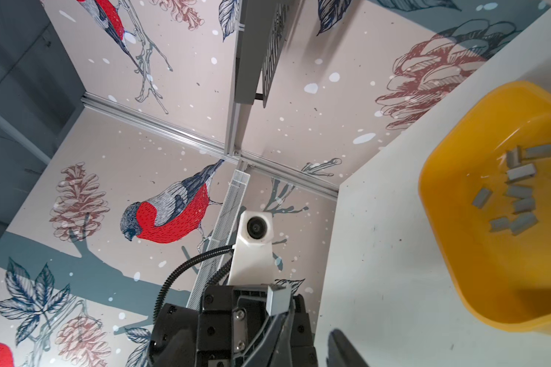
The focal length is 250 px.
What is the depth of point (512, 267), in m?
0.28
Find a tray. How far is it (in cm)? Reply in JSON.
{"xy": [480, 273], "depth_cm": 28.2}
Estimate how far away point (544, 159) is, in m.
0.28
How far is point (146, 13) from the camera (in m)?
0.55
